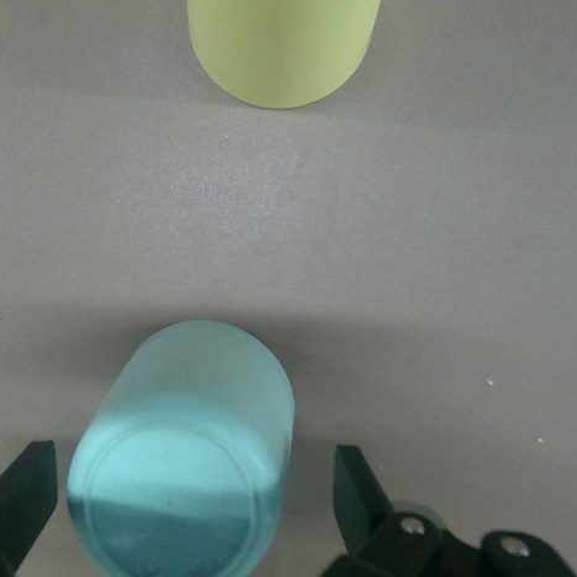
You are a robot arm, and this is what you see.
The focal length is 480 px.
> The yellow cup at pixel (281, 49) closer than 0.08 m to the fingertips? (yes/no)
No.
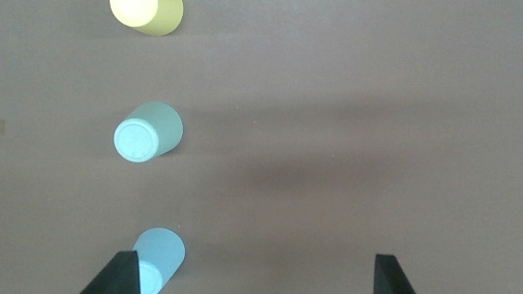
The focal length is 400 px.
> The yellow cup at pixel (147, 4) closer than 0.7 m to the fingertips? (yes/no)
Yes.
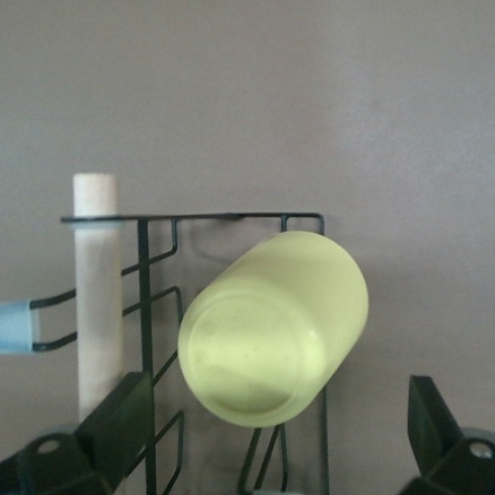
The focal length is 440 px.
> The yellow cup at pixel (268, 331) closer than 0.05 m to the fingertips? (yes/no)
Yes.
